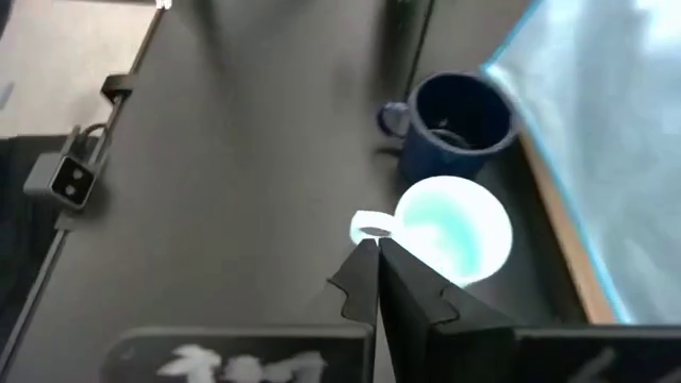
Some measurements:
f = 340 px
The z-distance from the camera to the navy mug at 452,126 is 15 inches.
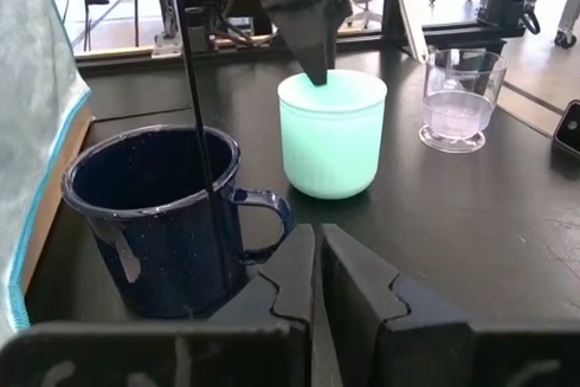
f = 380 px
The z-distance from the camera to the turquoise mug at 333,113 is 11 inches.
